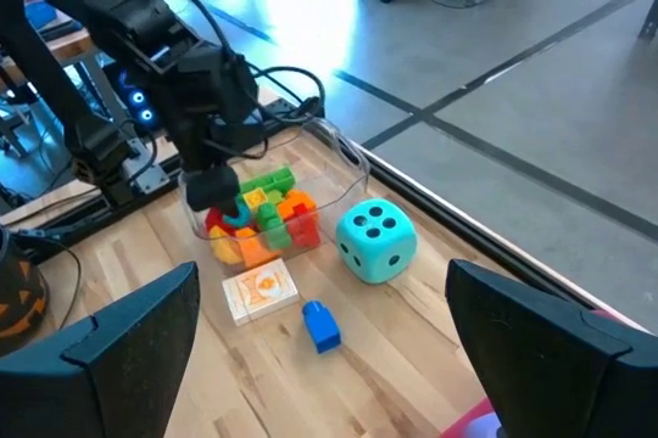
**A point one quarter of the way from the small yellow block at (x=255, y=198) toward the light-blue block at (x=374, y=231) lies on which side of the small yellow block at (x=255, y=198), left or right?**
right

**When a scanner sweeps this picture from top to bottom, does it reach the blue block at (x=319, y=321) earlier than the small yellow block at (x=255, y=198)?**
no

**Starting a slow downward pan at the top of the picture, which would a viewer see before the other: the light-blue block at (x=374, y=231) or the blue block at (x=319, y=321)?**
the light-blue block

